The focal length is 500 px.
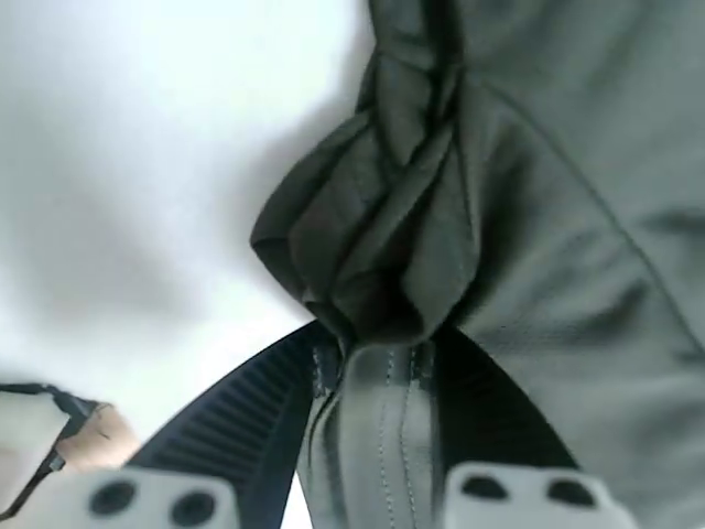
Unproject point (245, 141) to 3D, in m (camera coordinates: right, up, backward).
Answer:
(-0.026, 0.027, -0.108)

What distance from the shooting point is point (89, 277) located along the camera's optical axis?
0.122 m

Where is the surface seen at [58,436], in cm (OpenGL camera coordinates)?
(-8.5, -4.8, -13.9)

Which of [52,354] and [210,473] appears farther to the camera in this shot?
[52,354]

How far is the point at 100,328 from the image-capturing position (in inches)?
5.10

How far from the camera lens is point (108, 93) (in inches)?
4.03

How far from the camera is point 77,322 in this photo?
128 mm

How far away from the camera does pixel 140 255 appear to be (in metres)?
0.120

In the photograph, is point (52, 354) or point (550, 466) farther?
point (52, 354)

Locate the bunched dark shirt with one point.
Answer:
(386,244)

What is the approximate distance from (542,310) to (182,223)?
0.101 metres

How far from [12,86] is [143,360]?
0.235ft

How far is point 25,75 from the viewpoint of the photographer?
9.9 centimetres

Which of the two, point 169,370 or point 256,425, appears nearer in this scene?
point 256,425

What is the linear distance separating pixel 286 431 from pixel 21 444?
0.078 m

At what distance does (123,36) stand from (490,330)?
11.7cm

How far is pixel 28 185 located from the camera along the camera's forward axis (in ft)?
0.367

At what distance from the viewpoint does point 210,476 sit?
8.1 cm
